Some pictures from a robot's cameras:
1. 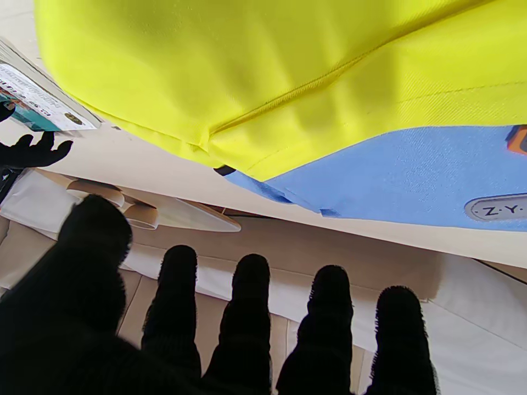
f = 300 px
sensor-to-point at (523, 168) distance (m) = 0.179
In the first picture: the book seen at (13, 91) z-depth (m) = 0.401
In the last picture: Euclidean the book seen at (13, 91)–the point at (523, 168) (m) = 0.564
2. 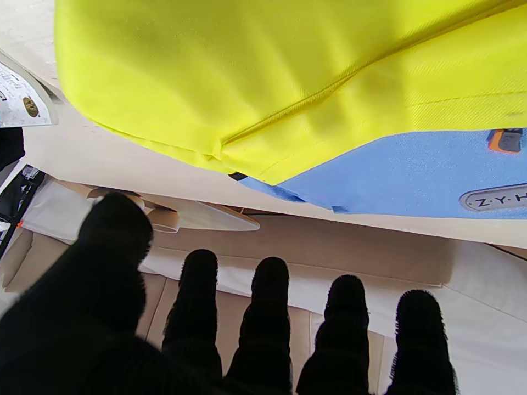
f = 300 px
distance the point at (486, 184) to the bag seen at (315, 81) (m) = 0.138
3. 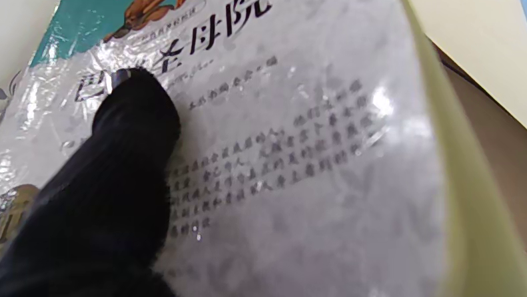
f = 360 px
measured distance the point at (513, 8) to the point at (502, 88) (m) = 0.098
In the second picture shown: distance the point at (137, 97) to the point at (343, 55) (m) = 0.124
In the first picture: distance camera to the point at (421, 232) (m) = 0.416
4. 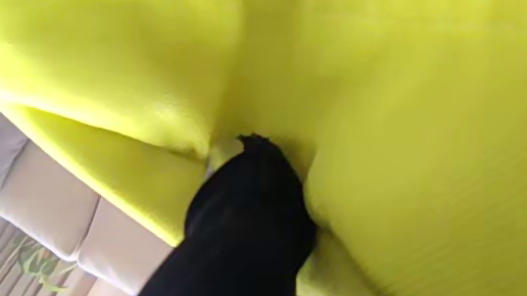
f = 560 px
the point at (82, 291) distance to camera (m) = 0.649
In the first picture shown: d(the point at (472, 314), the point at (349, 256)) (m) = 0.190
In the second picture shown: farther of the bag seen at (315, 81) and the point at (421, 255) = point at (421, 255)
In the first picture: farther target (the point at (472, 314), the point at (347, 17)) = point at (472, 314)
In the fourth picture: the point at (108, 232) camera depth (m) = 0.666
